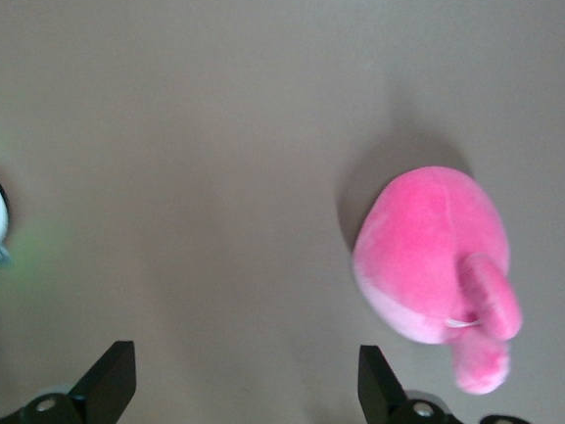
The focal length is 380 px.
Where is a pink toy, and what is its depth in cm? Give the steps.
Position in the image: (432, 252)
Opposite edges: (378, 199), (514, 335)
Apparent size = √((514 - 378)² + (335 - 199)²) = 192 px
Physical size ≈ 16.1 cm
Distance = focal length × physical size / apparent size = 380 × 16.1 / 192 = 31.9 cm
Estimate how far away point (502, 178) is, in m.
0.411
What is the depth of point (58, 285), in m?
0.565
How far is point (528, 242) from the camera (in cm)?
43.2
